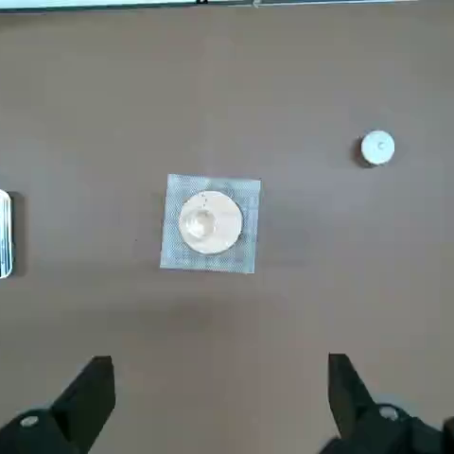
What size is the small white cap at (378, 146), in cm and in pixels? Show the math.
Physical size ≈ 5.3 cm
Edge pixels: (378, 130), (378, 165)
Apparent size = 165 - 130 = 35 px
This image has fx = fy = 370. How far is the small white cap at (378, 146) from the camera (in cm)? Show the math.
Distance = focal length · physical size / apparent size = 370 · 5.3 / 35 = 56.0 cm
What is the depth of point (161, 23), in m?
0.604
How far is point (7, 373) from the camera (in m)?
0.629
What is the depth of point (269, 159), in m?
0.604
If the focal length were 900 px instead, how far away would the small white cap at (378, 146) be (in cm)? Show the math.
Distance = focal length · physical size / apparent size = 900 · 5.3 / 35 = 136.3 cm
